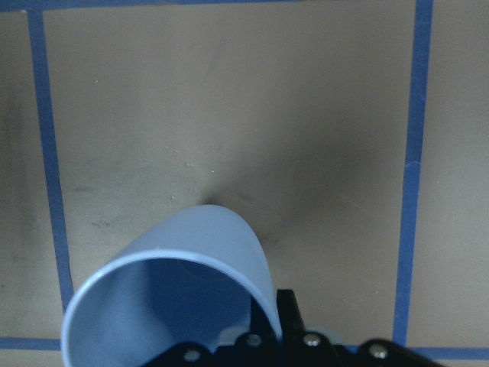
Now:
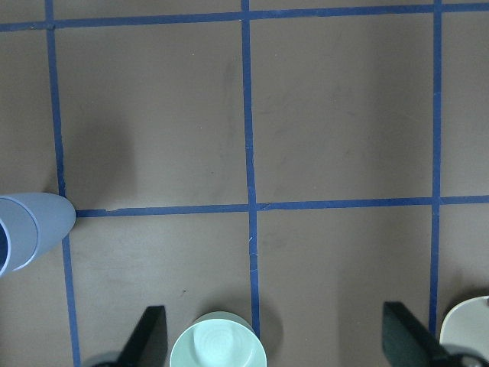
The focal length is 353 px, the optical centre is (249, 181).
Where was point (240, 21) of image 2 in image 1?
[24, 13]
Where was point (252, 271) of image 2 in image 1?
out of view
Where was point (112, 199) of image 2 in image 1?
out of view
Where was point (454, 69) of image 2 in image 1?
[451, 117]
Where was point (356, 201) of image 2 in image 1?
hidden
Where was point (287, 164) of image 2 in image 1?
hidden
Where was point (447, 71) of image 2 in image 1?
[437, 121]
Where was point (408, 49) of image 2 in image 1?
[359, 74]
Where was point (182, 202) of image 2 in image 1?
out of view
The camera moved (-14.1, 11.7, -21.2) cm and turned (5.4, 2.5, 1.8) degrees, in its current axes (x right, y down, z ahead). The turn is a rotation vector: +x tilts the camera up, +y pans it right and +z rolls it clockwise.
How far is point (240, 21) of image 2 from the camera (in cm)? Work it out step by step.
In image 1: (24, 13)
Lens distortion: small
With the camera's turn undone = (24, 13) rotated by (-5.4, -2.5, -1.8) degrees = (6, 55)
Disparity in x = 6 - 240 = -234 px
Pixels from centre = 6 - 249 = -243 px
Depth = (focal length × move right - pixels from centre × move ahead) / disparity = (353 × (-14.1) - (-243) × (-21.2)) / (-234) = (-4977.3 - 5151.6) / (-234) = -10128.9 / (-234) = 43.3 cm
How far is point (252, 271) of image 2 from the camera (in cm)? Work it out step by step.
In image 1: out of view, so can't triangulate
Depth by eye ≈ 46.6 cm
